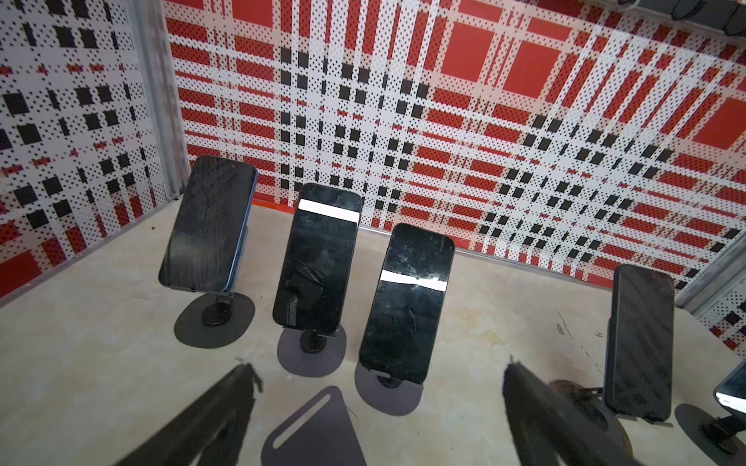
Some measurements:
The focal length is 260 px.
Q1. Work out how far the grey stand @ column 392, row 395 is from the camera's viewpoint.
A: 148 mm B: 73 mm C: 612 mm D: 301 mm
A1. D

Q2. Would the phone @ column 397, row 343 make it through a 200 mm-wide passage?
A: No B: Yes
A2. B

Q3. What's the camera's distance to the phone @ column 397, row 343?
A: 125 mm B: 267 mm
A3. B

